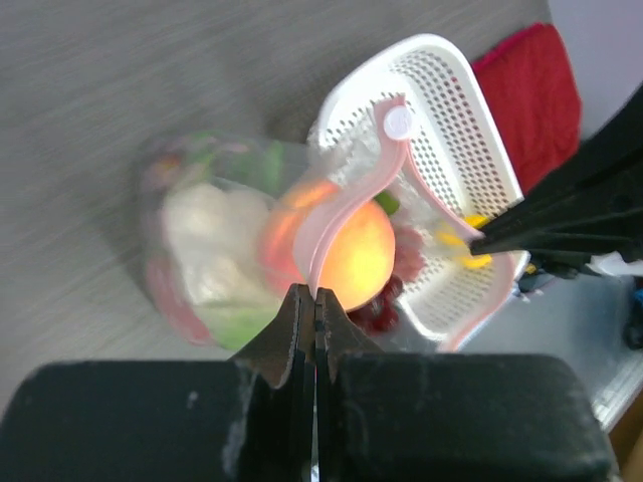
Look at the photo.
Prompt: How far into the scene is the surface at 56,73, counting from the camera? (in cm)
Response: 36.8 centimetres

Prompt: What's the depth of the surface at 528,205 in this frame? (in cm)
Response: 20.9 centimetres

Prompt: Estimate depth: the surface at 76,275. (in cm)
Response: 39.1 centimetres

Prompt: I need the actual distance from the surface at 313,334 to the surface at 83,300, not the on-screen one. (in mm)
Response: 386 millimetres

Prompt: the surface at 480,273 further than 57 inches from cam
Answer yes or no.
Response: No

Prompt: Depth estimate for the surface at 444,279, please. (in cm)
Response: 60.9 centimetres

